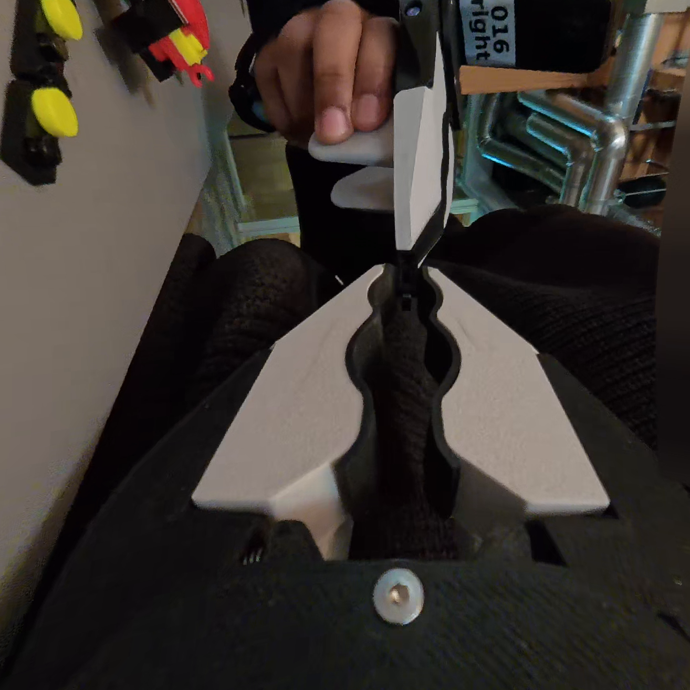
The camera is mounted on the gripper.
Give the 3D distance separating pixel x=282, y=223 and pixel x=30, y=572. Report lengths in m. 4.065 meters
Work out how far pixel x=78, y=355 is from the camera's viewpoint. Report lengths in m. 0.091 meters
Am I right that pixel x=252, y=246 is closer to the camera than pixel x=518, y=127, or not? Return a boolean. true
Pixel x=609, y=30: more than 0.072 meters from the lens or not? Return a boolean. true
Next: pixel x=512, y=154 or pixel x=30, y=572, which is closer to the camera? pixel x=30, y=572
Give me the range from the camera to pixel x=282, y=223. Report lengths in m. 3.934 meters
